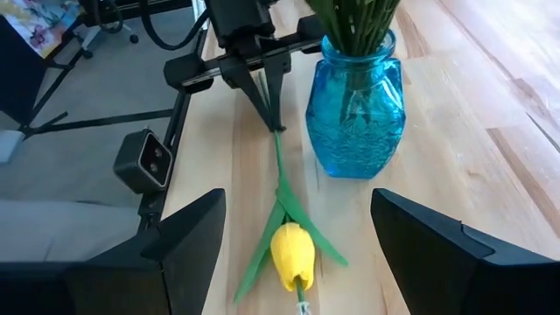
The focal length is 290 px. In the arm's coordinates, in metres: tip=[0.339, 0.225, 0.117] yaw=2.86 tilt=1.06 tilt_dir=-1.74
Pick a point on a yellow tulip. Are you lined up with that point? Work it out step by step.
Yellow tulip: pixel (294, 254)
Going straight down, the gripper lands at: (329, 291)
Offset right in the image ~ -0.019 m
Offset up in the image ~ 0.015 m
Image right, in the arm's axes = (cos(yaw), sin(yaw)) = (cos(2.86), sin(2.86)) = (-0.961, 0.278)
Image up, in the arm's axes = (-sin(yaw), cos(yaw)) = (-0.278, -0.961)
Move = offset right * image right + offset up * image up = -0.019 * (-0.961, 0.278) + 0.015 * (-0.278, -0.961) = (0.014, -0.020) m
Target = tip + move = (0.339, 0.225) + (0.014, -0.020) = (0.353, 0.205) m
Length of the move = sqrt(0.014**2 + (-0.020)**2) = 0.024 m
Lined up (within 0.02 m)? 0.024 >= 0.02, so no
